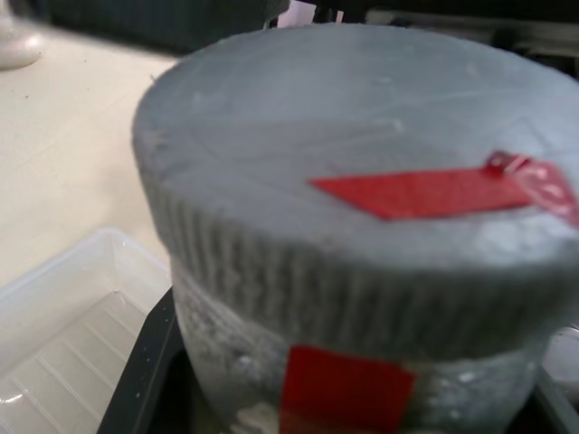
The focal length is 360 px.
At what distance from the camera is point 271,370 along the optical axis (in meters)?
0.054

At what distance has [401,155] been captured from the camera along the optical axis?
0.047m

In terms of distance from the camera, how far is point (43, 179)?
0.319 metres

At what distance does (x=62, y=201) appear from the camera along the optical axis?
29.9 cm

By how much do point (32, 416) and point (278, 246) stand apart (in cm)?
20.9

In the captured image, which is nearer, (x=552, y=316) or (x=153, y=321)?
(x=552, y=316)

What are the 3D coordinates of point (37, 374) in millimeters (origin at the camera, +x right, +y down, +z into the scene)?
(-137, 85, 191)

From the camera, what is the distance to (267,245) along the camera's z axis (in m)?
0.043

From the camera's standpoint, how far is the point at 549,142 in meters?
0.049

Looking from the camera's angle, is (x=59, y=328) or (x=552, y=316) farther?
(x=59, y=328)

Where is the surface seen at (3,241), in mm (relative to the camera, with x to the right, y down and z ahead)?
(-212, 17, 259)

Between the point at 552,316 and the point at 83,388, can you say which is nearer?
the point at 552,316

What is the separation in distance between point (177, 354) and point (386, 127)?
0.051m

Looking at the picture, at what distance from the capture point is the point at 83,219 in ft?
0.933

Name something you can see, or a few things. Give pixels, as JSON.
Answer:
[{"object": "clear box", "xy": [62, 344]}]

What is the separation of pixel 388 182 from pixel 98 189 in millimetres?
328

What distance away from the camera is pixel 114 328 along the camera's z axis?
21.6 cm
